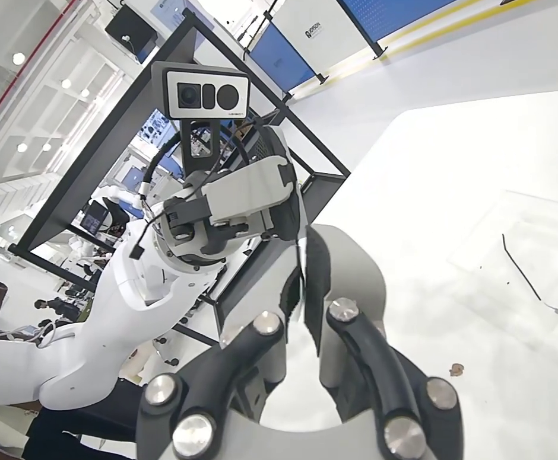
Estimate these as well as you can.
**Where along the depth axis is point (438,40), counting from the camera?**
1.80 meters.

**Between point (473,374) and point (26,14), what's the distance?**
5.26 meters.

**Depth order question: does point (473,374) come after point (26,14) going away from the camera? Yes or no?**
No.

